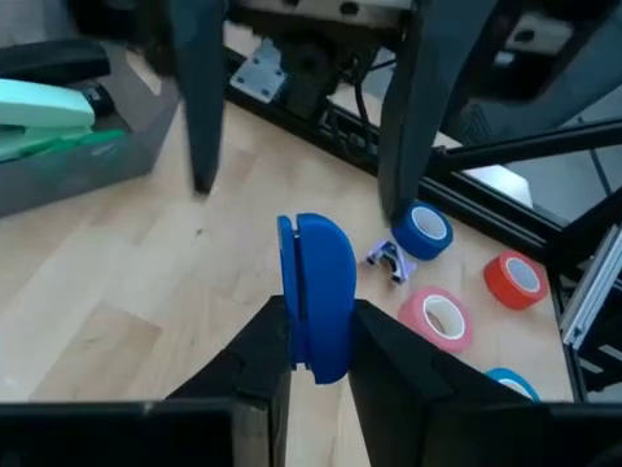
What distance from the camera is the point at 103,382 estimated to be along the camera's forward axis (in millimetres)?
247

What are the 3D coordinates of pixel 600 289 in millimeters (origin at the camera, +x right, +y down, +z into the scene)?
(307, 60, 469)

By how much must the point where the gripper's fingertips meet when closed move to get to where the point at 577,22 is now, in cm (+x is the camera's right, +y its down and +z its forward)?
(8.6, -8.9, 3.5)

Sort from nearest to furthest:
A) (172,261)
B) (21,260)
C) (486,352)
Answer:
1. (21,260)
2. (172,261)
3. (486,352)

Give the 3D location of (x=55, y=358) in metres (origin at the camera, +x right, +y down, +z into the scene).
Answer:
(-0.157, 0.077, 0.243)

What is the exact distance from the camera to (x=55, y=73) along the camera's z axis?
315 mm

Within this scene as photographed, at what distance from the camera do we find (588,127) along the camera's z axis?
1.389 ft

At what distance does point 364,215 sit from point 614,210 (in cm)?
26.8

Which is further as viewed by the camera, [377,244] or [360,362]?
[377,244]

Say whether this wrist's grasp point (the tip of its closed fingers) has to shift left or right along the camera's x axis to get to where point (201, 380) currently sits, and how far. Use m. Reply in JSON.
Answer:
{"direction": "left", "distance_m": 0.018}

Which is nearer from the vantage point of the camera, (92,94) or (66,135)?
(66,135)

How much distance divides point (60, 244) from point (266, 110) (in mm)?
269

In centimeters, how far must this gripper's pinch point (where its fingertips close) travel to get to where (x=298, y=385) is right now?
21.2

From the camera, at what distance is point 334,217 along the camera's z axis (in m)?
0.427

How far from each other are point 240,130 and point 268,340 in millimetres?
397

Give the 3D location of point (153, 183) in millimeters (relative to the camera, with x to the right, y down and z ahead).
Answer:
(-138, -43, 356)

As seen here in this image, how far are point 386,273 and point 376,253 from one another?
25 mm

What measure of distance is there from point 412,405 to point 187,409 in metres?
0.041

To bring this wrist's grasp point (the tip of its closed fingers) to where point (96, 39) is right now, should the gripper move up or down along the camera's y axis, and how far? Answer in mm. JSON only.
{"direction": "up", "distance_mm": 98}

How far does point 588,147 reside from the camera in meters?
0.430

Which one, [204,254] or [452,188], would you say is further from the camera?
[452,188]

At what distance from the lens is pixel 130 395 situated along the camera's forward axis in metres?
0.249

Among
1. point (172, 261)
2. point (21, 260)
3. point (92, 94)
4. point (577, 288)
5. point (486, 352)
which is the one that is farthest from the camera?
point (577, 288)

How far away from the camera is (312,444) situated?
0.281 meters

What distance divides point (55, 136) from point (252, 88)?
8.70 inches

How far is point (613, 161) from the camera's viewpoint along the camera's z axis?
11.030 ft

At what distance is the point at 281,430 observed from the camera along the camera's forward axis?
73 mm
